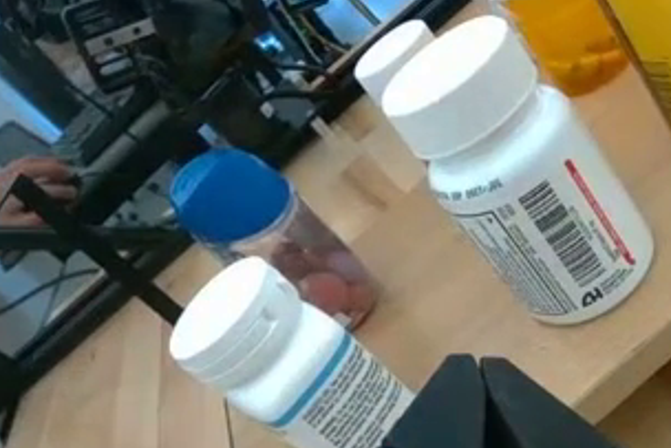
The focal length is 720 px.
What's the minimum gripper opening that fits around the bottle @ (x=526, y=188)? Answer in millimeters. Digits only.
47
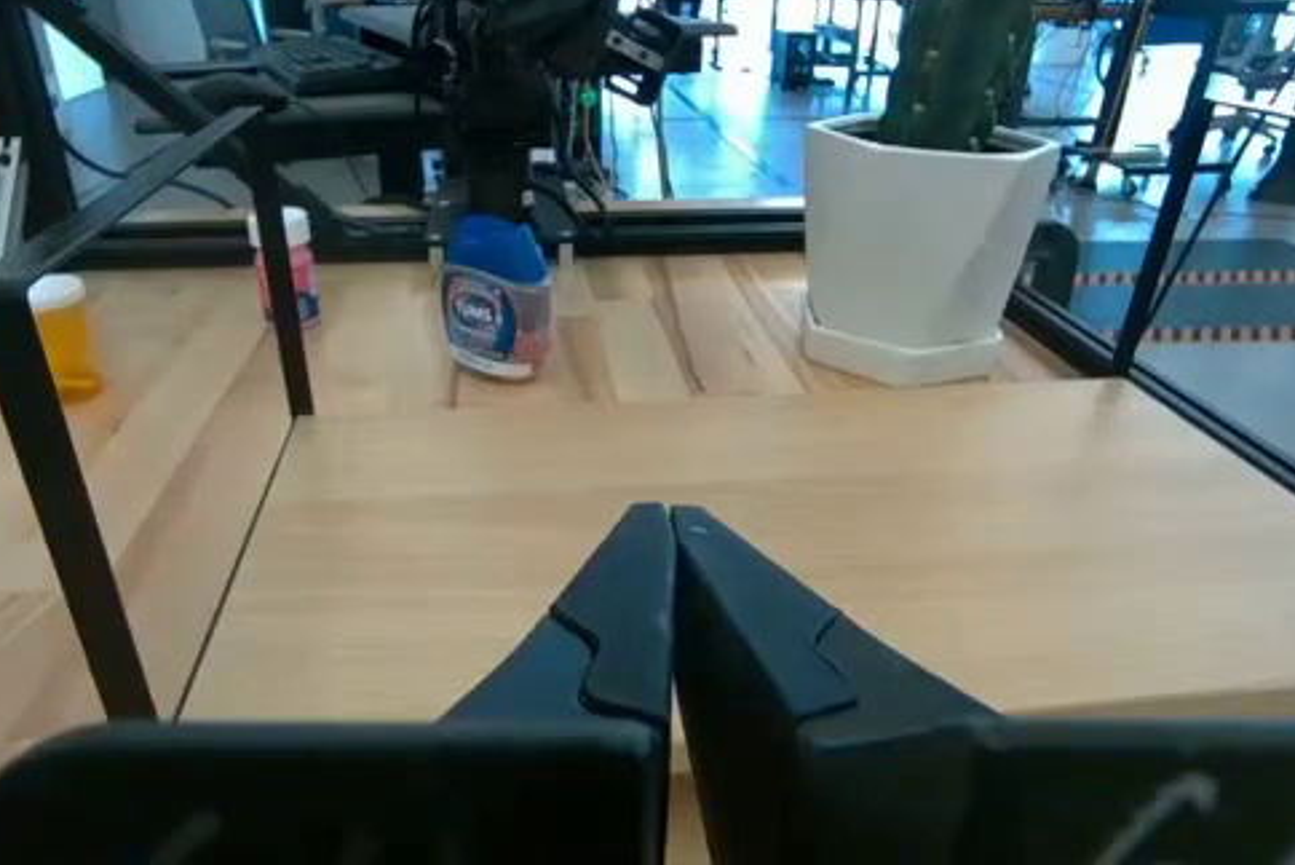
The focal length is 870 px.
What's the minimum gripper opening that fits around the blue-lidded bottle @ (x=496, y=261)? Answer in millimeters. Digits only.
66
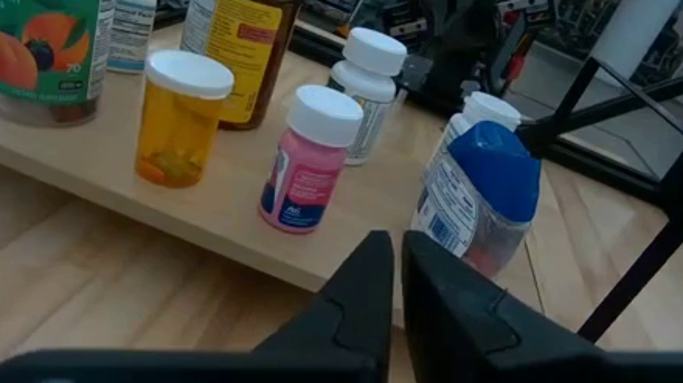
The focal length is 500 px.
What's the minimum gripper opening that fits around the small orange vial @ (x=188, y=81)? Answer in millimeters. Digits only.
39
